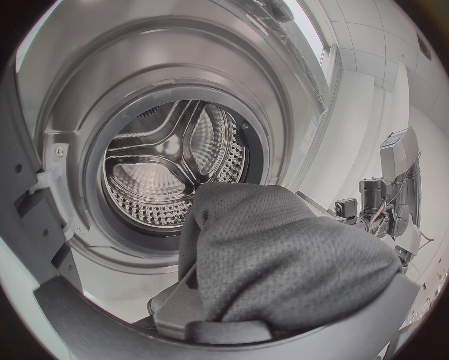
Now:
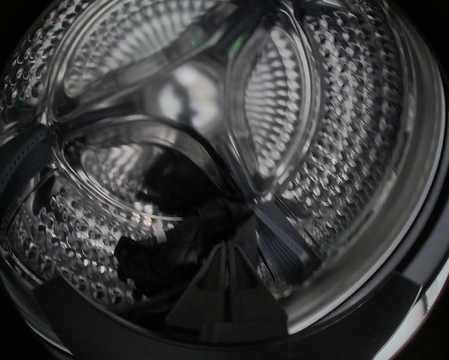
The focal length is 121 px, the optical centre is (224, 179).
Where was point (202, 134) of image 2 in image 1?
[172, 159]
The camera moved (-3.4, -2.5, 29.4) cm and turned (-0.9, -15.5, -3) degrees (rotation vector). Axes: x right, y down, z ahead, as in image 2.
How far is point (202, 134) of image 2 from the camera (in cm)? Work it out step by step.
Same point in image 1: (172, 159)
Lens distortion: small
Without the rotation = (172, 159) rotated by (0.9, 15.5, 3) degrees = (208, 157)
Parallax in y = 157 − 134 = 23 px
Pixels from centre = 157 − 179 = -22 px
Depth = (focal length × move down − pixels from centre × move ahead) / parallax = (121 × (-2.5) − (-22) × 29.4) / 23 = (-302.5 − (-646.8)) / 23 = 344.3 / 23 = 15.0 cm
